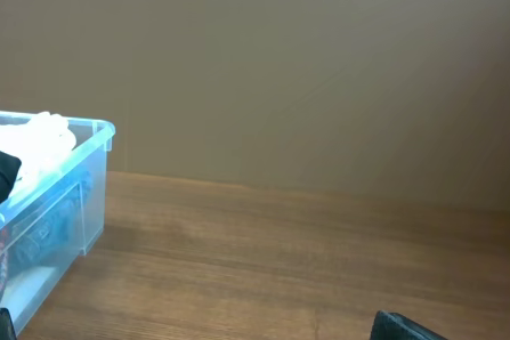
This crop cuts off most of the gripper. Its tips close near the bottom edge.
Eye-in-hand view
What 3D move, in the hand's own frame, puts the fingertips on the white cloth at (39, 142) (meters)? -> 0.179 meters left, 0.045 meters down and 0.314 meters forward
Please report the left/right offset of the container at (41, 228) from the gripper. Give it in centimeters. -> 14.4 centimeters left
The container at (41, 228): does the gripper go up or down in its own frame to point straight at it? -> down
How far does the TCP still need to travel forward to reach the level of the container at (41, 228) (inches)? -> 8.4 inches
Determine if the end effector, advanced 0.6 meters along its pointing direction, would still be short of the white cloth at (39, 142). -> no
